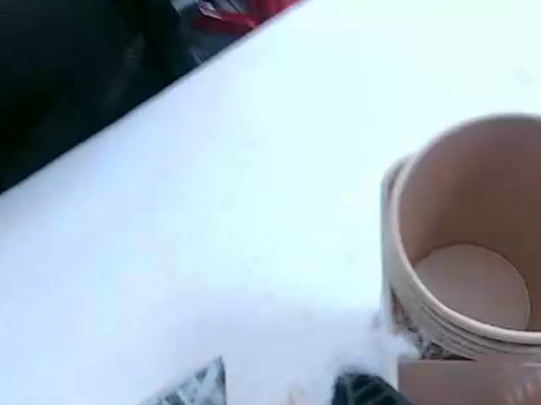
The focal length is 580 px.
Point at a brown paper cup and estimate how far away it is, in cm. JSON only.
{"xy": [527, 189], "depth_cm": 22.7}
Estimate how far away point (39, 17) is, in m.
0.392
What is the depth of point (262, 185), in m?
0.359
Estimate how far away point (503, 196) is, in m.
0.238
